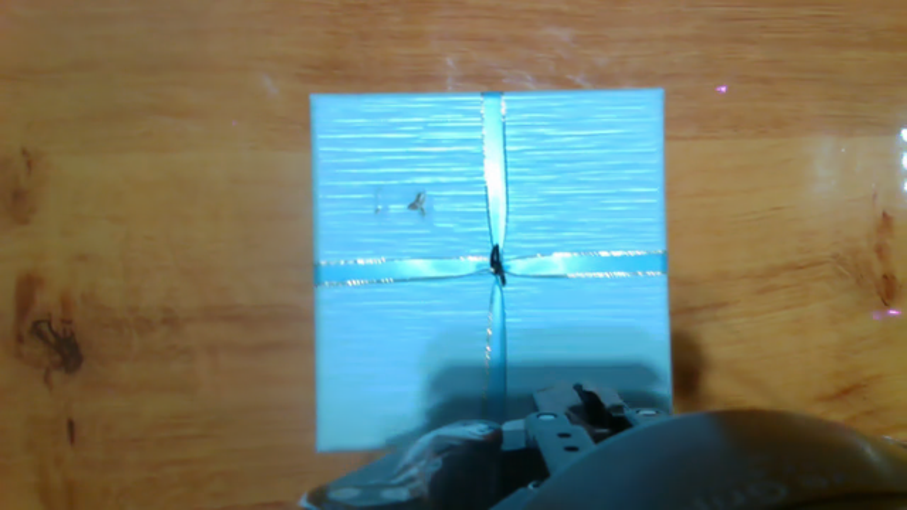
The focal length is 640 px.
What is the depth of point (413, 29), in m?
0.349
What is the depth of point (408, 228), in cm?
27.0
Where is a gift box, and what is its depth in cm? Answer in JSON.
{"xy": [492, 240], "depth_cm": 27.0}
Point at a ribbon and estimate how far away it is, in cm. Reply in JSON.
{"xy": [571, 264], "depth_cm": 27.0}
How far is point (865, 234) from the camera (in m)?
0.347
